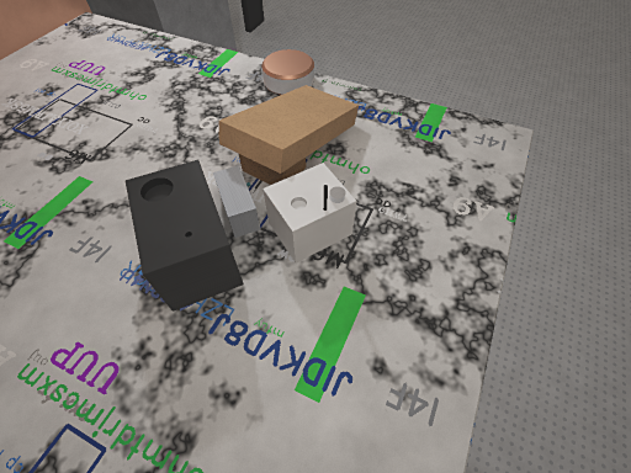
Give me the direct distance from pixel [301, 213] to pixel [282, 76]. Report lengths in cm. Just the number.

30

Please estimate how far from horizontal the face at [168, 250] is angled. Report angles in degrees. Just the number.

0

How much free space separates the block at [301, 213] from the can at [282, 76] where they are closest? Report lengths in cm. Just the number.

22

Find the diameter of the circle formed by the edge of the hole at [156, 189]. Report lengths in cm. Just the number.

3

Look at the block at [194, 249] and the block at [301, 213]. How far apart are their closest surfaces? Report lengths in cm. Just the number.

5

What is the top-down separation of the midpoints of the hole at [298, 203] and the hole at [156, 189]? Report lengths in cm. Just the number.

14

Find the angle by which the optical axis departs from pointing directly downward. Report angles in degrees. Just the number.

35

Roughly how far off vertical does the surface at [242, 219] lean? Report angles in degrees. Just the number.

1

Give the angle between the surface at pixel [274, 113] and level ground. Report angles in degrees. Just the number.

16

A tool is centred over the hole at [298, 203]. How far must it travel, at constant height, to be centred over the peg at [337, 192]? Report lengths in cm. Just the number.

4

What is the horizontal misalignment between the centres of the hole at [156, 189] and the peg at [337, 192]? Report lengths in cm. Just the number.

18

